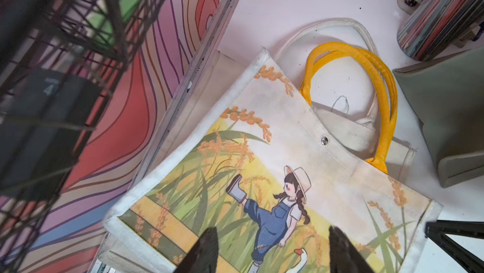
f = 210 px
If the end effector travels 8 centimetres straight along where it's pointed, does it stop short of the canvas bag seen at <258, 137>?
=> yes
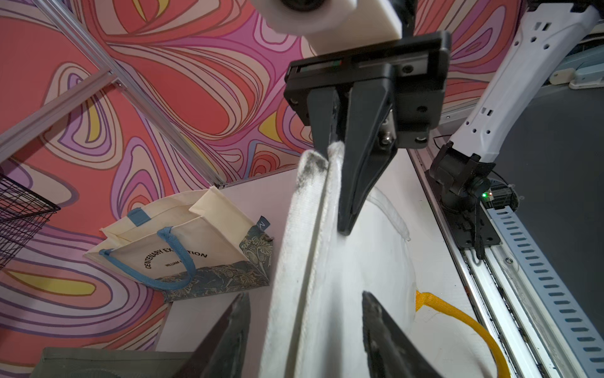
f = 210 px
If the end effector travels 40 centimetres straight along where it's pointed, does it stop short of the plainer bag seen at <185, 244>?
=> no
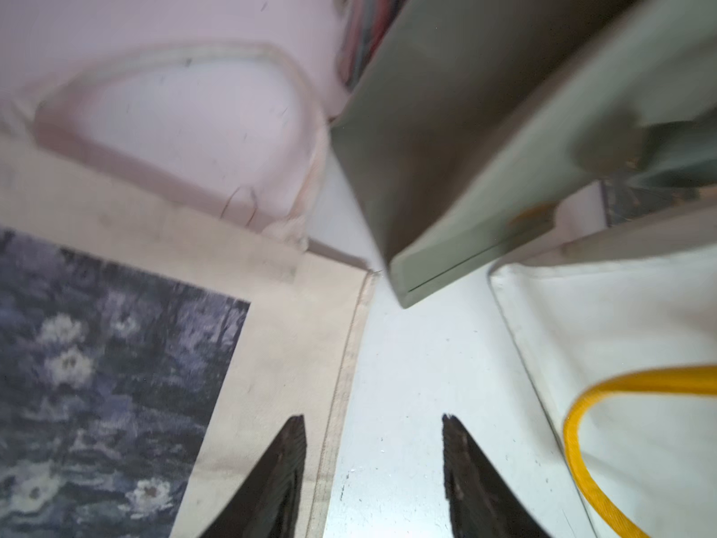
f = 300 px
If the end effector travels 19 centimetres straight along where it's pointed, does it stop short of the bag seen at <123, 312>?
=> no
